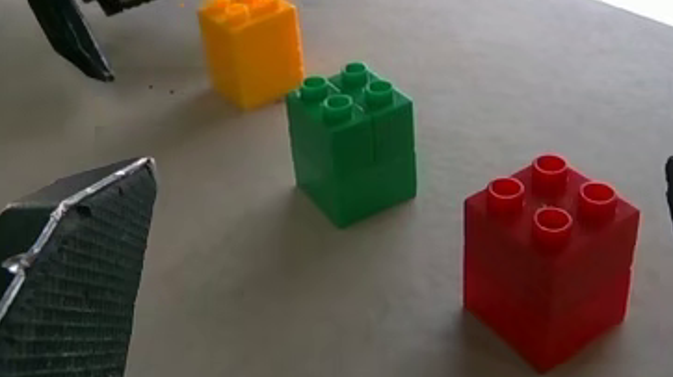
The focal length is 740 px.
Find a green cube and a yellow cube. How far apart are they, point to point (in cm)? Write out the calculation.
Green cube: pixel (352, 143), depth ≈ 22.1 cm
Yellow cube: pixel (253, 45), depth ≈ 29.1 cm
Offset in the image plane ≈ 5.2 cm
Depth offset = 29.1 - 22.1 = 7.0 cm
Distance = √(offset in the image plane² + depth offset²) = √(5.2² + 7.0²) = 8.7 cm
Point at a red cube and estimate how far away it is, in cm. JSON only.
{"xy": [551, 255], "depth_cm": 16.3}
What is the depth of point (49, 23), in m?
0.326
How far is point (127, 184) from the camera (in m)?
0.092
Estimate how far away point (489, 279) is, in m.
0.184
